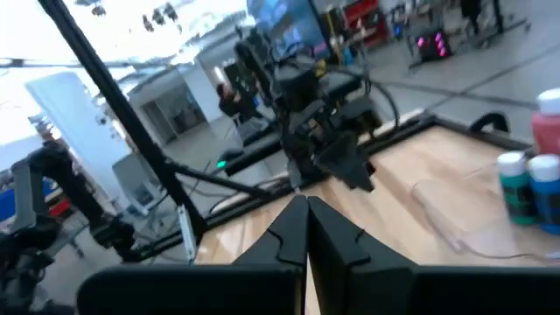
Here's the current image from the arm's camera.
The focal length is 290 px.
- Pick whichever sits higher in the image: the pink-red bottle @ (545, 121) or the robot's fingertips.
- the pink-red bottle @ (545, 121)
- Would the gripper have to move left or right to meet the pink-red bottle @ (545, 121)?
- right
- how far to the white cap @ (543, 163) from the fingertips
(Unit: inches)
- 14.6 in
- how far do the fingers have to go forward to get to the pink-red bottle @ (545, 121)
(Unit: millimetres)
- 238 mm
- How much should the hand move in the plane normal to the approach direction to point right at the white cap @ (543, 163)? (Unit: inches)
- right by 11.7 in and down by 2.6 in
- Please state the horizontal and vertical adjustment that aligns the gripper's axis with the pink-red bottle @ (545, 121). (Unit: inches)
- right by 12.1 in and down by 0.8 in
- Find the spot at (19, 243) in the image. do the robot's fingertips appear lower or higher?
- higher
